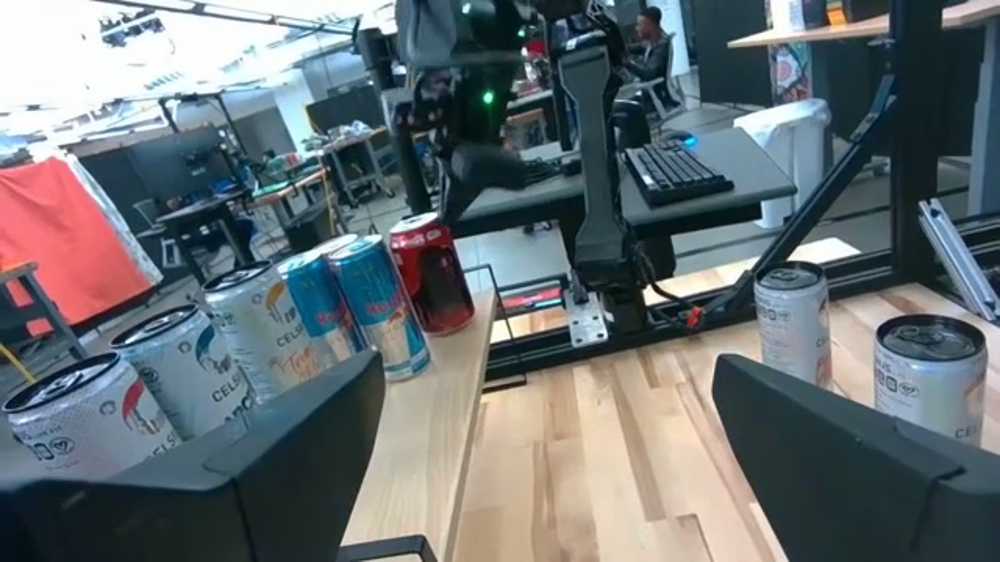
So that the arms' paths don't cross, which object should the right-hand arm in the image handle, the silver-and-blue Red Bull can at column 366, row 272 or the Arctic Vibe can at column 789, row 288?
the Arctic Vibe can
Would a gripper entering from the right border of the photo reach the Arctic Vibe can at column 789, row 288 sooner than one entering from the left border?
yes
Would moving the gripper left in the camera's view bring it closer to the silver-and-blue Red Bull can at column 366, row 272?
yes
